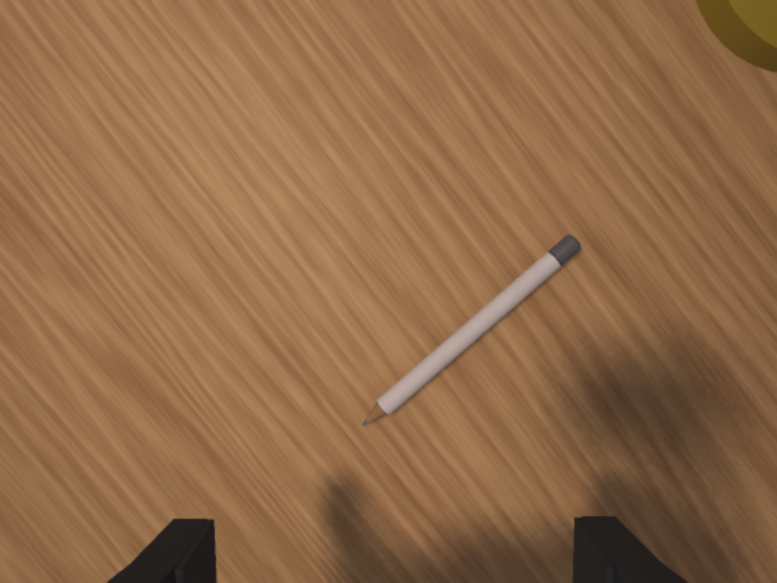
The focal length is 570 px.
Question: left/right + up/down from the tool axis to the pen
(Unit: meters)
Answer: 0.033 m to the right; 0.040 m up

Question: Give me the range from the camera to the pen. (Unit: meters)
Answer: 0.231 m

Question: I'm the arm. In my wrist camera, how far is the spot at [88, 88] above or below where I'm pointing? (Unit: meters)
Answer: 0.138 m up

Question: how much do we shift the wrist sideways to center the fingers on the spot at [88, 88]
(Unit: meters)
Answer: 0.126 m to the left

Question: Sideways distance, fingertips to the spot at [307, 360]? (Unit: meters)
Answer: 0.036 m to the left

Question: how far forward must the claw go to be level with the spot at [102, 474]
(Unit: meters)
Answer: 0.101 m

